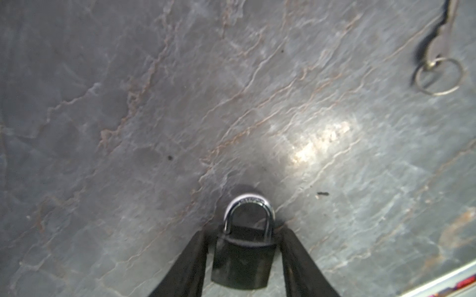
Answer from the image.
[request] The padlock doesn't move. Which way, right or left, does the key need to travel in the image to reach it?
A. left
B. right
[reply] A
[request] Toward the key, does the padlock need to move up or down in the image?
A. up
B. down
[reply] A
